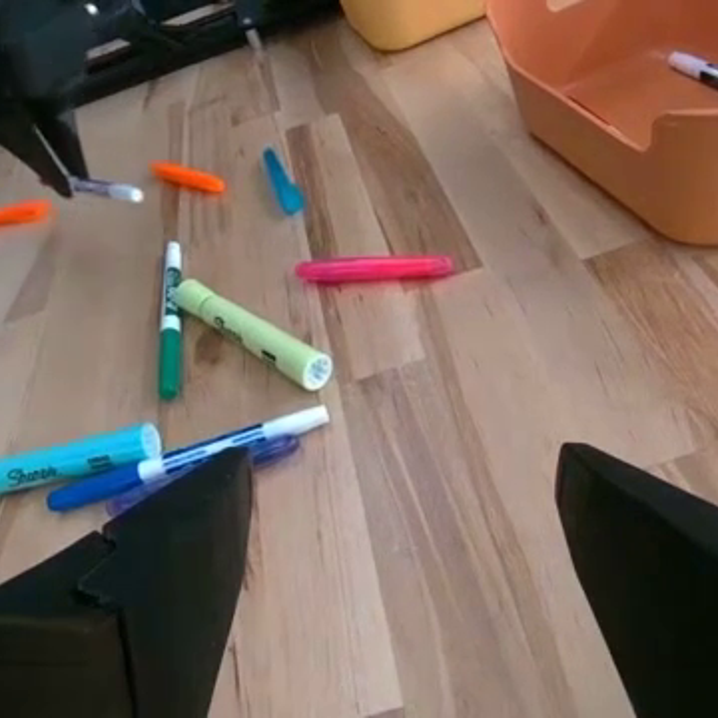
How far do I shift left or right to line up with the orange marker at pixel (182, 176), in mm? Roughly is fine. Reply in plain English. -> Roughly 139 mm to the left.
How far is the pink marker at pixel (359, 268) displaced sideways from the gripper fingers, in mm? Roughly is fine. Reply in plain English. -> Should be 7 mm to the left.
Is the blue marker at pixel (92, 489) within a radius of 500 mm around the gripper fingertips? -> yep
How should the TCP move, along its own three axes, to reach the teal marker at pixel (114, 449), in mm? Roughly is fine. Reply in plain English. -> It's 122 mm to the left, 91 mm down and 173 mm forward in the gripper's frame.
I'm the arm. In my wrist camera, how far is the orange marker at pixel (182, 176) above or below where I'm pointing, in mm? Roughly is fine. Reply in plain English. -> 13 mm up in the tool frame.
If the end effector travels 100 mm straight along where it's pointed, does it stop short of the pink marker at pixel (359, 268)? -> yep
